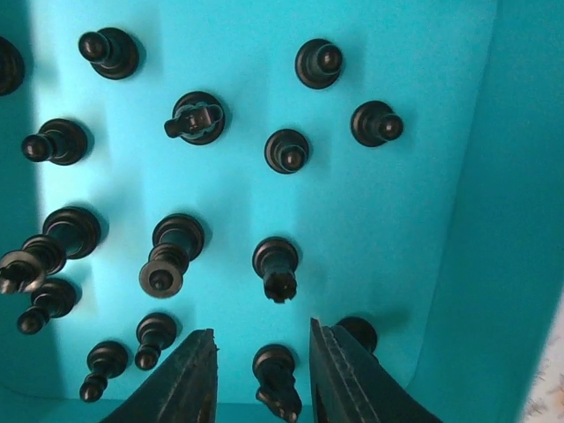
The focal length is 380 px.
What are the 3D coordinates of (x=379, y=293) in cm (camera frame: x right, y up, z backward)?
(4.0, -3.4, -15.6)

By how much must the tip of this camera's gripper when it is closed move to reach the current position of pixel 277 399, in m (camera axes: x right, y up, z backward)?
(0.001, -0.033, -0.041)

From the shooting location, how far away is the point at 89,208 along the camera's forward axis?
13.5 cm

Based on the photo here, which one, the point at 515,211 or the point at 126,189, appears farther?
the point at 126,189

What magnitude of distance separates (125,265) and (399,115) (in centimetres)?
11.6

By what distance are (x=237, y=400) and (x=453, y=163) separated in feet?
0.434

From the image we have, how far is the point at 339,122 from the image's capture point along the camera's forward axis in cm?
13.5

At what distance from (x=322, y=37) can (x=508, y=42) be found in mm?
58

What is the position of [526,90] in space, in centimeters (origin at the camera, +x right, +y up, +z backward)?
(7.1, 3.5, -11.4)

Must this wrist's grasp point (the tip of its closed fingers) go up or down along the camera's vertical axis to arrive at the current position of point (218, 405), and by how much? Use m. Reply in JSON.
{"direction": "down", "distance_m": 0.050}

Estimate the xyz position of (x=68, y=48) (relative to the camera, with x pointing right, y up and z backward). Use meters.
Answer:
(-0.070, 0.054, -0.120)

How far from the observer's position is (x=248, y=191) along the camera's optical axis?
139 millimetres

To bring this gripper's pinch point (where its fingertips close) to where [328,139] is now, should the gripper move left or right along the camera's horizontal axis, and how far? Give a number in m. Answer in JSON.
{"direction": "right", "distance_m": 0.019}

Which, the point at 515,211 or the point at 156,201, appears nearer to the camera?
the point at 515,211

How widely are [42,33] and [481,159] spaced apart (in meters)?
0.152

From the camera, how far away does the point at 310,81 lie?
12.5cm

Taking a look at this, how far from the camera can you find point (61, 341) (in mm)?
148

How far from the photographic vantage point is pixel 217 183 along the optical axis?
0.451ft

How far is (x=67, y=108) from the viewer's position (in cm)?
12.5

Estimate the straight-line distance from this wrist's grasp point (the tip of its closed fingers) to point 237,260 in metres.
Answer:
0.056

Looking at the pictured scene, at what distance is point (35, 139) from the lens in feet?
0.350

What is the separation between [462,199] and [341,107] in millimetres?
57

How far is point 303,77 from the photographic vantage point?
0.125 m

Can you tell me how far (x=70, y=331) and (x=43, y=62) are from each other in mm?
102

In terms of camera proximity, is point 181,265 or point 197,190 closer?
point 181,265
